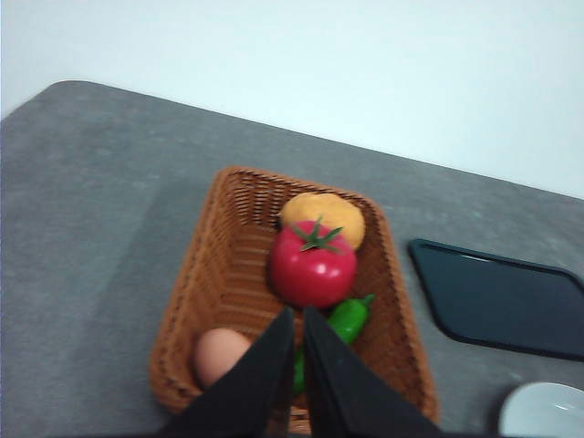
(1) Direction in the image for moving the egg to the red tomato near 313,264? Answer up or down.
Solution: Up
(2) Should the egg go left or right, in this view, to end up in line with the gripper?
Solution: Right
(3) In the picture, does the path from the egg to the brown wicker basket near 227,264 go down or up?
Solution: Up
